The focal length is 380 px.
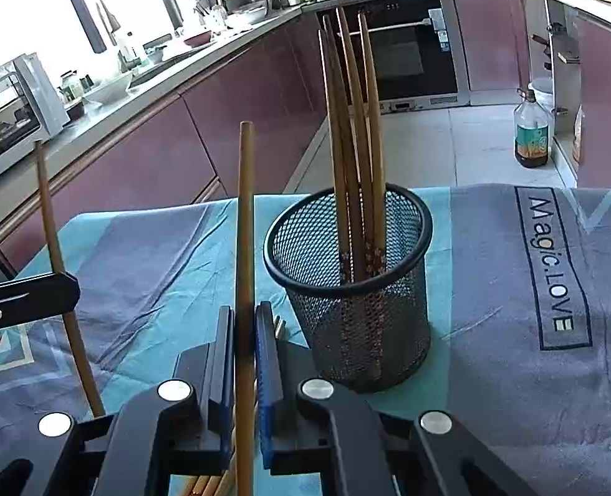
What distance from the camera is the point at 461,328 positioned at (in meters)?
0.235

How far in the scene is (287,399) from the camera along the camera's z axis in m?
0.081

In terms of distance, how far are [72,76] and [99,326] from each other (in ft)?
4.523

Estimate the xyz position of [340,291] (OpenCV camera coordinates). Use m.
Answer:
(0.015, 0.018, 0.162)

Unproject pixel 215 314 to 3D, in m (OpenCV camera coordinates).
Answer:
(-0.072, 0.055, 0.302)

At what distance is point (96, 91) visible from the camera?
3.187 ft

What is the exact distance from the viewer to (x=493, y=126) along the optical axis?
5.952 feet

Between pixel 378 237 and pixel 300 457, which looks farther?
pixel 378 237

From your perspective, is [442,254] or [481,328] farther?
[442,254]

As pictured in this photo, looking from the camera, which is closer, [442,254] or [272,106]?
[442,254]

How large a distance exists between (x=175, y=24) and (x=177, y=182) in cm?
154.7

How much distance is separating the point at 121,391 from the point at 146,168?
77.4 cm

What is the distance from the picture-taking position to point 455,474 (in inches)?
2.25

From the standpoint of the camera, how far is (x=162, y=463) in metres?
0.060

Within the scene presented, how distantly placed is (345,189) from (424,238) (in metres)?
0.061

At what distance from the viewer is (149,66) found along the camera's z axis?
146.7 centimetres

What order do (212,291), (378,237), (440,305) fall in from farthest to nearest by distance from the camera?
(212,291) > (440,305) > (378,237)

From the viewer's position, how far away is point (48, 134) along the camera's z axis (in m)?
0.770

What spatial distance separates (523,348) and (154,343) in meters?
0.274

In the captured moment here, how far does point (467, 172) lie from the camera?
1.584 metres

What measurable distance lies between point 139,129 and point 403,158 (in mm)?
1318

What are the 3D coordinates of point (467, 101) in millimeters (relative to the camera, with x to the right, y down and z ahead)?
(1007, -846, 2046)

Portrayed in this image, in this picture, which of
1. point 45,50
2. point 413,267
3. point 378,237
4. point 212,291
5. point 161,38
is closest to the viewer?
point 413,267
